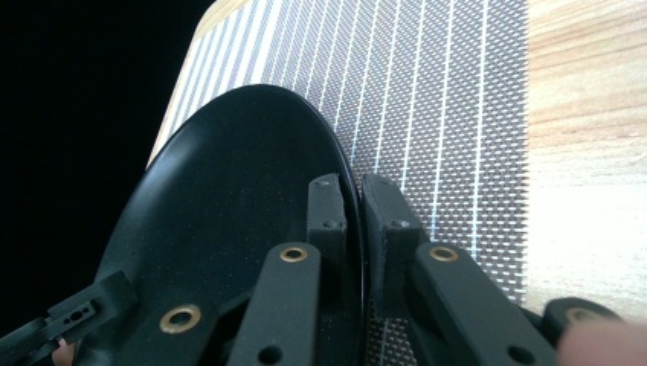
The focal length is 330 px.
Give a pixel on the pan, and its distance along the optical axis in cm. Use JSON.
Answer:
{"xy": [229, 199], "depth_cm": 18.8}

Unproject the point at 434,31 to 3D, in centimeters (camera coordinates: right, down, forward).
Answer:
(4.4, -6.0, 13.1)

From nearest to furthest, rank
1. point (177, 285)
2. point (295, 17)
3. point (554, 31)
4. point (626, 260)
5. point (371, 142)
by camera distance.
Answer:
point (626, 260) < point (554, 31) < point (371, 142) < point (177, 285) < point (295, 17)

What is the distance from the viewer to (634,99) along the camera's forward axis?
0.08 meters

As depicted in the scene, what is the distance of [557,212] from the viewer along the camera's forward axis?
8.4 cm

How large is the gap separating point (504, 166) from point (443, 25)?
0.216 ft

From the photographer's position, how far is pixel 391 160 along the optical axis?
0.410 feet

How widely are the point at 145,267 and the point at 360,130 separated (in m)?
0.16

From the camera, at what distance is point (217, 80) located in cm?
26.9

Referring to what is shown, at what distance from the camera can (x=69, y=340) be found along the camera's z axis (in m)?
0.18

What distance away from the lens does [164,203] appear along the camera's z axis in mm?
218

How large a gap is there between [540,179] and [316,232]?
2.51 inches

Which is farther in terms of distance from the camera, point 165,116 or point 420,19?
point 165,116

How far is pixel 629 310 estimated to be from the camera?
7.0 centimetres

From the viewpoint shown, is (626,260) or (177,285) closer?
(626,260)

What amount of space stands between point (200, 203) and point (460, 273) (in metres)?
0.17

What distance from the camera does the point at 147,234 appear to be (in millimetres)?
216

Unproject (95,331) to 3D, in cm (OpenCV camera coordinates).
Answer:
(-13.3, 8.7, 19.3)
